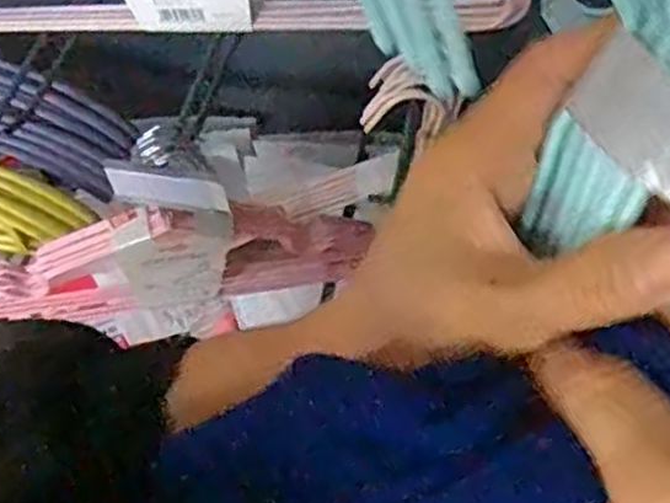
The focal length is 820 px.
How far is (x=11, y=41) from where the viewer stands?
760mm

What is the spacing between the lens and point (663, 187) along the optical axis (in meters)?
0.21

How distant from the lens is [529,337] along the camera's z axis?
223 millimetres

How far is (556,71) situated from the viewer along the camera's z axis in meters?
0.23

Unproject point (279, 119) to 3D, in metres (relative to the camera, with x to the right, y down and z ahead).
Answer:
(-0.068, -0.160, 0.985)

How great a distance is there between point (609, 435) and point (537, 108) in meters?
0.09

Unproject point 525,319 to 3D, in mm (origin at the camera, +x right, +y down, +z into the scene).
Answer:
(50, 18, 221)

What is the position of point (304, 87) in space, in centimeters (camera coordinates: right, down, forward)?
(-3.8, -19.7, 97.4)

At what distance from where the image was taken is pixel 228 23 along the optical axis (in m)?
0.53

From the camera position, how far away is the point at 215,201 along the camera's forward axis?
0.61 m

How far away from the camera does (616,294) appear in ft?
0.70

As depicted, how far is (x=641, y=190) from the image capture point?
0.680ft

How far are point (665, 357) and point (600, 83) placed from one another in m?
0.07

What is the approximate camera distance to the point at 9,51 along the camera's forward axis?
2.505ft

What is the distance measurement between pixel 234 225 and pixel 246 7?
0.21 metres
